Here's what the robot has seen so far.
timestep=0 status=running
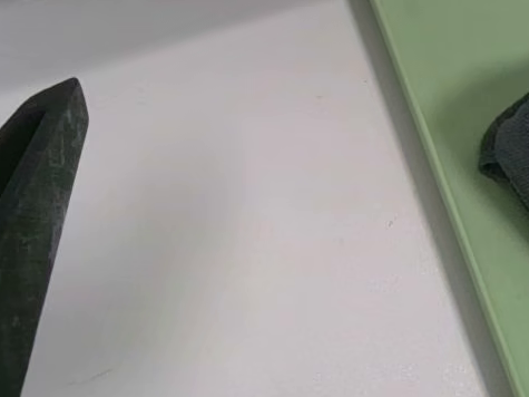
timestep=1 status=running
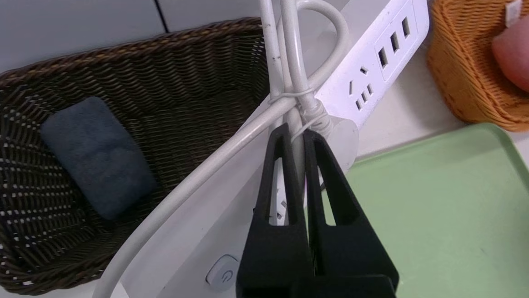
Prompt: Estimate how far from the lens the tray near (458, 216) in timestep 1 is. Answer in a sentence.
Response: In camera coordinates, the tray near (458, 216) in timestep 1 has a depth of 37.0 cm.

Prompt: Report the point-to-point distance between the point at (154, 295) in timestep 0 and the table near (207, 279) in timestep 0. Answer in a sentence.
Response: The segment joining the point at (154, 295) in timestep 0 and the table near (207, 279) in timestep 0 has a length of 2.2 cm.

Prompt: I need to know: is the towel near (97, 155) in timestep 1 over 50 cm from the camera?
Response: no

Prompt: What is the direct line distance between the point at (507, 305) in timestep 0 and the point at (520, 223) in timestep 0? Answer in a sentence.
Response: Between the point at (507, 305) in timestep 0 and the point at (520, 223) in timestep 0, the distance is 3.3 cm.

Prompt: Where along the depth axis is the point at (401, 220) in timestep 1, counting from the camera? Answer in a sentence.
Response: The camera sees the point at (401, 220) in timestep 1 at a depth of 36.4 cm.

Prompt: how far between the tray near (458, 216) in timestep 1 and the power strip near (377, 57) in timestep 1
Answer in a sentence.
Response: In the real scene, the tray near (458, 216) in timestep 1 and the power strip near (377, 57) in timestep 1 are separated by 28.3 cm, point to point.

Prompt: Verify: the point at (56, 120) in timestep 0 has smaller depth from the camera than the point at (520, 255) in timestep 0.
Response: yes

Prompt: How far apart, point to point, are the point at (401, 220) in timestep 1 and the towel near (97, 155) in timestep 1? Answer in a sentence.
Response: The segment joining the point at (401, 220) in timestep 1 and the towel near (97, 155) in timestep 1 has a length of 35.4 cm.

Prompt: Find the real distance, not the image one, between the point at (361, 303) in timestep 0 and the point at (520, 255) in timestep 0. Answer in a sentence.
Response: From the point at (361, 303) in timestep 0 to the point at (520, 255) in timestep 0 it is 6.6 cm.

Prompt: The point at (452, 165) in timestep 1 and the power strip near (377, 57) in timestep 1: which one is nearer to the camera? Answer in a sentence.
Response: Between the point at (452, 165) in timestep 1 and the power strip near (377, 57) in timestep 1, the one closer to the camera is the power strip near (377, 57) in timestep 1.

